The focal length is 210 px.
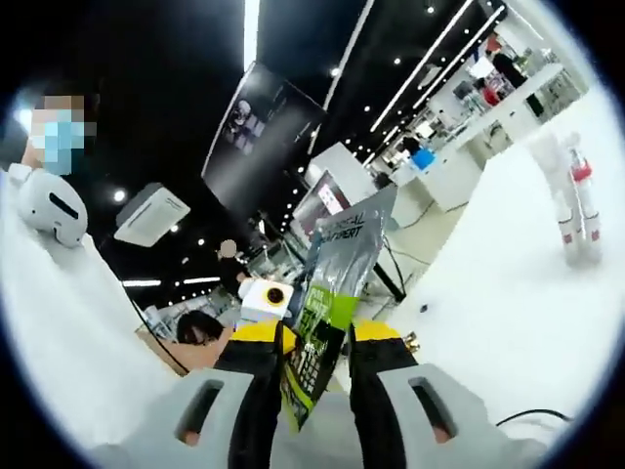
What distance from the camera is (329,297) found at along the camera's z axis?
11.9cm

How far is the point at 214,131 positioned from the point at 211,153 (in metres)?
1.825

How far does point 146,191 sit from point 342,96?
12.103ft

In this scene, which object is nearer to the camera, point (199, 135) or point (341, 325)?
point (341, 325)

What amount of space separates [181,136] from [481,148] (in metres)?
4.131

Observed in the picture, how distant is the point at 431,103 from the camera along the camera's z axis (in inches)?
168.87

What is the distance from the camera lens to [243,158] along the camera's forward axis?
70.6cm

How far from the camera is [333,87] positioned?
284.6 cm

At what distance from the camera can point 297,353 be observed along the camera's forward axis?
0.125 m

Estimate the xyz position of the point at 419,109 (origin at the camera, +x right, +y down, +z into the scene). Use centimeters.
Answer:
(304.7, -350.6, 468.9)

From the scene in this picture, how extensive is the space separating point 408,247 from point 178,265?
4.780 meters

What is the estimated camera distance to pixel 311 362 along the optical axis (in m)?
0.106

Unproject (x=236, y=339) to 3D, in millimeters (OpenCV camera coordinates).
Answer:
(-36, 50, 81)

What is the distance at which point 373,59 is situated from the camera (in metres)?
2.699

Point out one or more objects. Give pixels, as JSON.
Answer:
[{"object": "white table", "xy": [508, 293]}]

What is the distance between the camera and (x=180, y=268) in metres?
4.137

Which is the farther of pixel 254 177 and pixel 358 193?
pixel 358 193
